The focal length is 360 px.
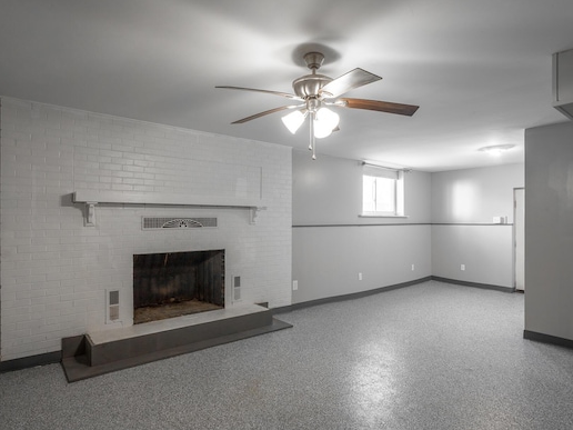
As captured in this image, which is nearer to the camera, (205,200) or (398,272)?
(205,200)

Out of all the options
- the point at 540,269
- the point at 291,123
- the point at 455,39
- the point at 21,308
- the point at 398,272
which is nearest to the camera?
the point at 455,39

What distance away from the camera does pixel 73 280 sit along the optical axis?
3.53 metres

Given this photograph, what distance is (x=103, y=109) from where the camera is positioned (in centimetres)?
353

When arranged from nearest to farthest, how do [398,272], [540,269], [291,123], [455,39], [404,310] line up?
1. [455,39]
2. [291,123]
3. [540,269]
4. [404,310]
5. [398,272]

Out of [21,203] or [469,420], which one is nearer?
[469,420]

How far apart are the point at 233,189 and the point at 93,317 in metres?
2.10

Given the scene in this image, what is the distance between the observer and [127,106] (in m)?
3.42

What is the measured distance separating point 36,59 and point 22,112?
1.12m

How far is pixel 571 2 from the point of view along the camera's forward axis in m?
1.69

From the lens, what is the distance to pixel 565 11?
176cm

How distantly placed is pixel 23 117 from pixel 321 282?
4.19 metres

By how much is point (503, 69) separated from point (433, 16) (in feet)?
3.28

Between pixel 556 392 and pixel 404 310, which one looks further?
pixel 404 310

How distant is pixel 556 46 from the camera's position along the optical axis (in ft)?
6.95

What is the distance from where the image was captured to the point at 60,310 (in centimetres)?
346

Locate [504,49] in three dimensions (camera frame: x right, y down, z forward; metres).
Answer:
(1.35, -1.02, 2.17)

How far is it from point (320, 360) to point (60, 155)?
3.16 meters

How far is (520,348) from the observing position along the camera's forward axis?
368cm

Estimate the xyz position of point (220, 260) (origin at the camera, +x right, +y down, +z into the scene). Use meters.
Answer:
(-0.83, 0.58, 4.57)

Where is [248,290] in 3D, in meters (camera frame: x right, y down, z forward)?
(-0.50, 1.00, 4.75)

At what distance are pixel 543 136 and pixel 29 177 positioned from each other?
522 cm

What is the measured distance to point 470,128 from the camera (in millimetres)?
4028
